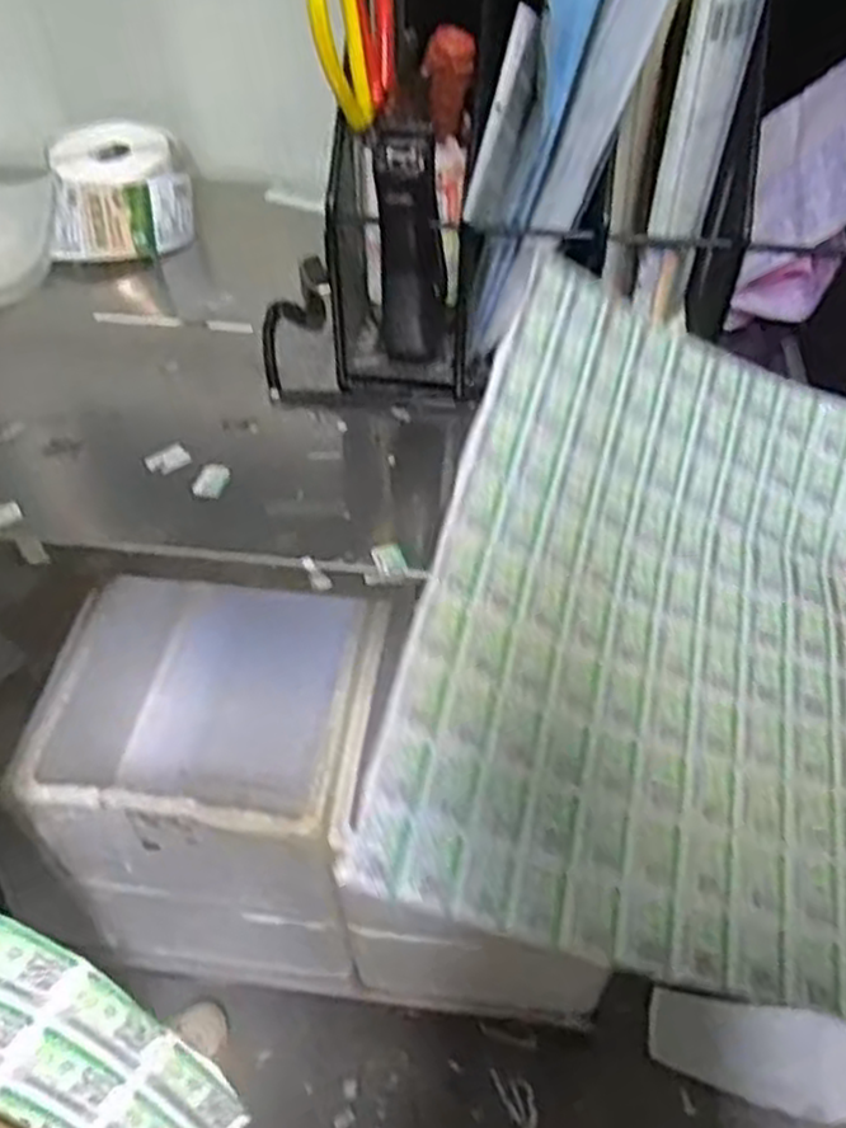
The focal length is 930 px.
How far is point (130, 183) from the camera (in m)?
0.743
